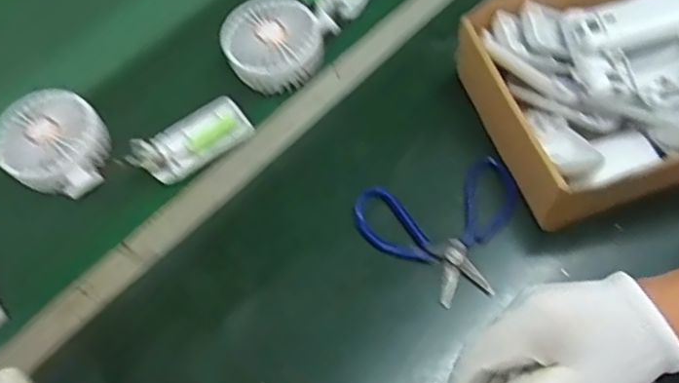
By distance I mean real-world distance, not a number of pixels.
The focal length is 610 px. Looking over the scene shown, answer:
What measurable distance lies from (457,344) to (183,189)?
0.27 metres

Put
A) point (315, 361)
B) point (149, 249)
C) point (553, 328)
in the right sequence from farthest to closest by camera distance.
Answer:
1. point (149, 249)
2. point (315, 361)
3. point (553, 328)

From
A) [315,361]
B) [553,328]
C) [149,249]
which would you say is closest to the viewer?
[553,328]

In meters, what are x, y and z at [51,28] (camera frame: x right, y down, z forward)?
(-0.304, -0.172, 0.666)

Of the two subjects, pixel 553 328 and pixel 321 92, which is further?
pixel 321 92

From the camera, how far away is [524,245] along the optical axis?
47.9cm

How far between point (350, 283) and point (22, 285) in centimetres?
27.5

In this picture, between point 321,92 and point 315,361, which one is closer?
point 315,361

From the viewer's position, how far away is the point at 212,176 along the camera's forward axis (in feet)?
1.82

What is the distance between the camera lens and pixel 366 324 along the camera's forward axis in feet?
1.54

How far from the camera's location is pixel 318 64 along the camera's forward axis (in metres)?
0.57

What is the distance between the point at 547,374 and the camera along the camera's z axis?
0.33 metres

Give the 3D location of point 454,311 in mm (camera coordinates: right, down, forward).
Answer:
(87, 91, 461)

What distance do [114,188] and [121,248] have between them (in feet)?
0.19

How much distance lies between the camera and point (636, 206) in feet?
1.57

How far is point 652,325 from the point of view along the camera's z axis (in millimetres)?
317

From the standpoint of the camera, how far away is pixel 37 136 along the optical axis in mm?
549

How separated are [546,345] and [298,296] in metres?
0.21

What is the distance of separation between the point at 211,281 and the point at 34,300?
0.15 meters

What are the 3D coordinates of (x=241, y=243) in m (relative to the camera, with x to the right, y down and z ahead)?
(-0.079, 0.042, 0.499)

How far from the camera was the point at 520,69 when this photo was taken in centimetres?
49.4

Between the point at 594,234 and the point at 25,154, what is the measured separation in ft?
1.58

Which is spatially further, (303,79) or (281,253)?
(303,79)
